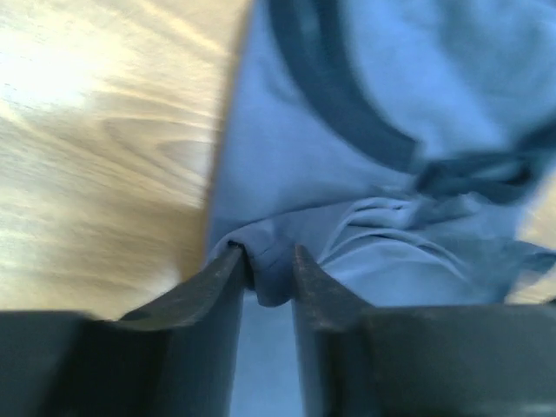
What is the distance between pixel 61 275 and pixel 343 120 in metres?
0.15

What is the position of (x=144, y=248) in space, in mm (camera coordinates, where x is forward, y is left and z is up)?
(155, 62, -16)

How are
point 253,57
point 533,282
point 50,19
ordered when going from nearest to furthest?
1. point 50,19
2. point 253,57
3. point 533,282

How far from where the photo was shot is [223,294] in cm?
10.6

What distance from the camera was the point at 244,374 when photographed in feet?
0.61

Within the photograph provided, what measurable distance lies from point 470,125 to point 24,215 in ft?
0.79

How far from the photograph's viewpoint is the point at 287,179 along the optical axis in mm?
174

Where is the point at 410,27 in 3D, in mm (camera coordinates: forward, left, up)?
(182, -70, 101)

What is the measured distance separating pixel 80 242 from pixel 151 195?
0.04 metres

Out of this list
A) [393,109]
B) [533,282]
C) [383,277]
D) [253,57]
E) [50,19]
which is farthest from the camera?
[533,282]

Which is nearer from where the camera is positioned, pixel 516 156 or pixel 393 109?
pixel 393 109

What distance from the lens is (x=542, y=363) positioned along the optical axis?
0.03 m

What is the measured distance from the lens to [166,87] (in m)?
0.14

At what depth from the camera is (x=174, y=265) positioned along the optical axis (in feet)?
0.53

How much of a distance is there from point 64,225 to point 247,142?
0.09 meters

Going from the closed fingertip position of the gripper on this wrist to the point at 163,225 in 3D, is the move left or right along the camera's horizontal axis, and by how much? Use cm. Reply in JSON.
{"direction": "left", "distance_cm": 4.8}

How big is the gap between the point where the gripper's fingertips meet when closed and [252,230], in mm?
16

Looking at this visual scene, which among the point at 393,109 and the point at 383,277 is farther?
the point at 383,277

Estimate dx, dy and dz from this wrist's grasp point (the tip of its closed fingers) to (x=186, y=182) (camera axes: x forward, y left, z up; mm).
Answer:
(7, 37, 31)

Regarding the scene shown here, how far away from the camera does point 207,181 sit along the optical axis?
16.1 cm

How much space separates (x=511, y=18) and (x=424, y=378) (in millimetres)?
226

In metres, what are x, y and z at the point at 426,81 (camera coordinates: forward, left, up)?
(0.194, -0.084, 0.076)

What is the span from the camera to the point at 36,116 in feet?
0.42

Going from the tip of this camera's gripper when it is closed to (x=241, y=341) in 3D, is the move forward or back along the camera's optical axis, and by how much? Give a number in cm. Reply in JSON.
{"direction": "forward", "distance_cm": 3.2}

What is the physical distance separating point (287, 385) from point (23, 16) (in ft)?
0.70

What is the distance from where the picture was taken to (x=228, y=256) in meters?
0.14

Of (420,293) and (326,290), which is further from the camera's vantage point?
(420,293)
